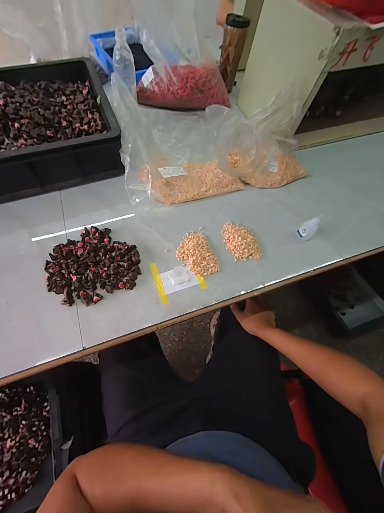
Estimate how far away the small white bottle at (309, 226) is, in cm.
50.8
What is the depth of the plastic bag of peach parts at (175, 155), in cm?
60.1
